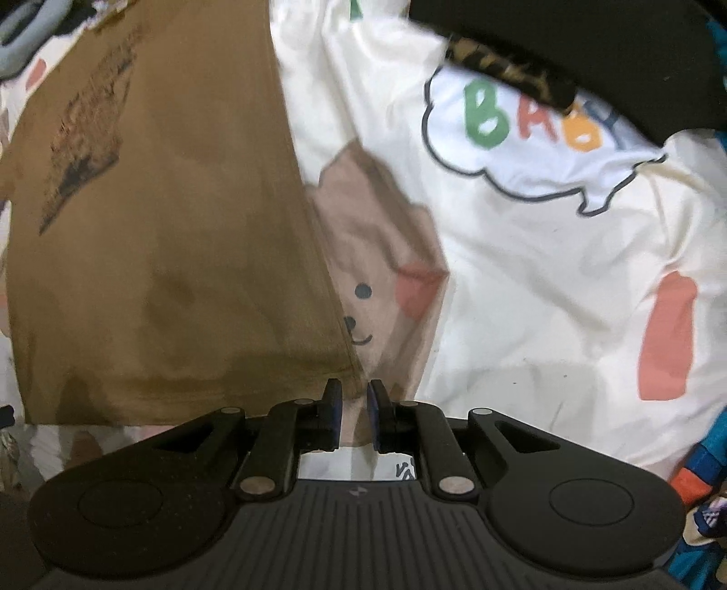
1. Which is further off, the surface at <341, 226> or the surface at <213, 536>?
surface at <341, 226>
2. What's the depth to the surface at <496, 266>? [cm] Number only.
18
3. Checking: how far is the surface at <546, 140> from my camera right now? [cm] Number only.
17
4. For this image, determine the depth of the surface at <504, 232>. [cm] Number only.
18
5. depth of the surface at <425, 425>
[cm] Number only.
8
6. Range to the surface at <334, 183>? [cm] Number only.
20
